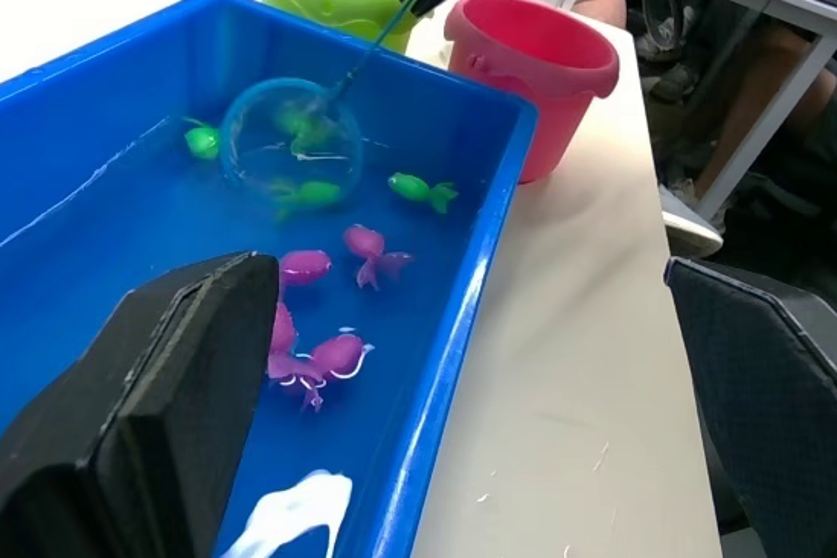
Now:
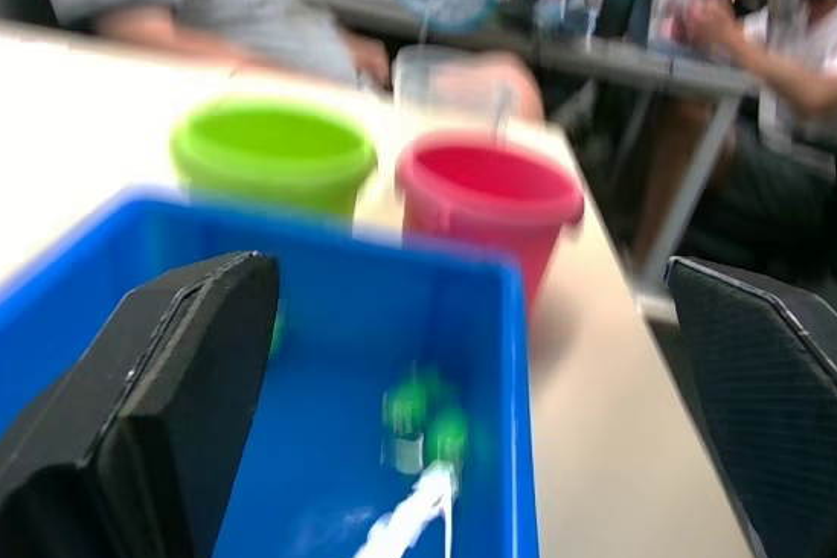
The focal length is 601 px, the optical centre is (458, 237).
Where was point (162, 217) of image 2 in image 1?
[235, 16]
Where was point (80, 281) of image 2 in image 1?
[163, 50]
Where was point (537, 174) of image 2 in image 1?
[576, 43]
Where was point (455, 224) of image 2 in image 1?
[488, 70]
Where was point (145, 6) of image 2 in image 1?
out of view
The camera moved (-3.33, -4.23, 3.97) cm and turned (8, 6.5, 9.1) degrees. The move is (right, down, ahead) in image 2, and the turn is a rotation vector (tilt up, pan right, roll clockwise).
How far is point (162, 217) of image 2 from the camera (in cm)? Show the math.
Match in image 1: (235, 16)
Lens distortion: small
Corrected for the turn = (235, 16) rotated by (-8, -6.5, -9.1) degrees = (137, 141)
Shift in y = 141 − 217 = -76 px
Pixels from centre = 141 − 237 = -96 px
Depth = (focal length × move down − pixels from centre × move ahead) ÷ shift = (601 × (-4.23) − (-96) × 3.97) ÷ (-76) = (-2542.23 − (-381.12)) ÷ (-76) = -2161.11 ÷ (-76) = 28.4 cm
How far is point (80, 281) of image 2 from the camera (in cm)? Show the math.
Match in image 1: (163, 50)
Lens distortion: small
Corrected for the turn = (163, 50) rotated by (-8, -6.5, -9.1) degrees = (62, 185)
Shift in y = 185 − 281 = -96 px
Pixels from centre = 185 − 237 = -52 px
Depth = (focal length × move down − pixels from centre × move ahead) ÷ shift = (601 × (-4.23) − (-52) × 3.97) ÷ (-96) = (-2542.23 − (-206.44)) ÷ (-96) = -2335.79 ÷ (-96) = 24.3 cm
